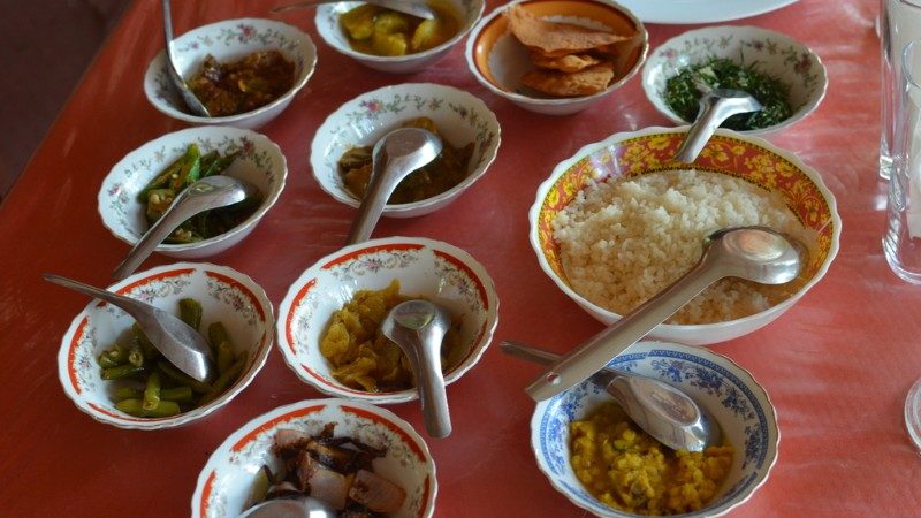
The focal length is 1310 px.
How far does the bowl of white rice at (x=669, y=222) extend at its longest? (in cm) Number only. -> 21.3
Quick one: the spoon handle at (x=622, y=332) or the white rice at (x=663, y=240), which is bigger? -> white rice
